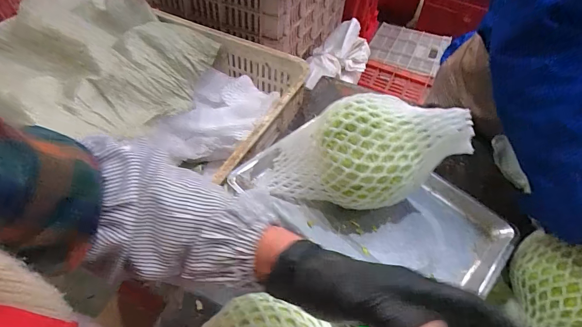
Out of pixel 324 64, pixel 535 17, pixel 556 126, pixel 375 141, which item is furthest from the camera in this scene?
pixel 324 64

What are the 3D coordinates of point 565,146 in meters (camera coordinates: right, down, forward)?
(0.475, -0.030, 0.576)

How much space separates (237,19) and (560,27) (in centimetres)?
69.7

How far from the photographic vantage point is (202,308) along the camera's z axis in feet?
1.487

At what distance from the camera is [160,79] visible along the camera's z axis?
0.689m

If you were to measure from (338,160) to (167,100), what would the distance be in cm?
42.5

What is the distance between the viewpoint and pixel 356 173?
38.5 centimetres

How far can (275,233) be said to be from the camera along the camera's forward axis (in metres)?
0.262

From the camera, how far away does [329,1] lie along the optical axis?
112.3cm

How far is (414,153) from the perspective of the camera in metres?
0.387

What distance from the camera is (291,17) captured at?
2.758 ft

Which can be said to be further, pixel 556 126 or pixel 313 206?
pixel 556 126

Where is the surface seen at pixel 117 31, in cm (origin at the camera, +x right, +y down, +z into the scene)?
(-40.1, -30.6, 76.7)

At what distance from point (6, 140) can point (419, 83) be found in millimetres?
1202

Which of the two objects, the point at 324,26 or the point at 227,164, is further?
the point at 324,26

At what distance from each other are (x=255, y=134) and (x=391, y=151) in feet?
0.872

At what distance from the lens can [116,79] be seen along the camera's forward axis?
60.3cm

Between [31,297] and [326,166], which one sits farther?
[326,166]

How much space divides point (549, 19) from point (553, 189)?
0.341 meters

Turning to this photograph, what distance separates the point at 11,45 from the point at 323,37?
2.868ft

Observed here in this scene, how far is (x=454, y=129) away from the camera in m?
0.368

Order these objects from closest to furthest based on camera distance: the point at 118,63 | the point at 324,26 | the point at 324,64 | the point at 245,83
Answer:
the point at 118,63, the point at 245,83, the point at 324,64, the point at 324,26

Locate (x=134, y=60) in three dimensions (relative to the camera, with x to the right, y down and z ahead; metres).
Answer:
(-0.319, -0.209, 0.676)
